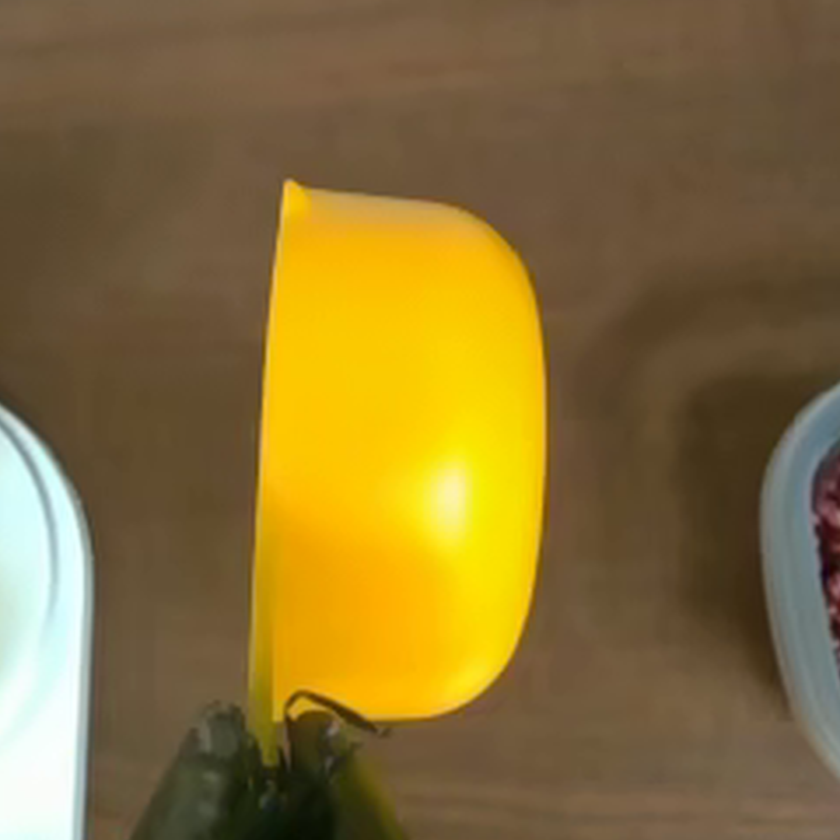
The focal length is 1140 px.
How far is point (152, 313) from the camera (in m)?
0.41
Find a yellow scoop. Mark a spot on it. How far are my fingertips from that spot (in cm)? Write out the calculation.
Where the fingertips would meet: pixel (278, 765), depth ≈ 9.5 cm
Yellow scoop: pixel (404, 407), depth ≈ 10.0 cm
Forward = object depth − fingertip depth = 10.0 − 9.5 = 0.5 cm
Right of the fingertips ≈ 1.1 cm
Down from the fingertips ≈ -3.0 cm
Total distance = √(forward² + right² + down²) = √(0.5² + 1.1² + (-3.0)²) = 3.2 cm
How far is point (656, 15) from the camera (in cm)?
42.5
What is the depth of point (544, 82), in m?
0.42
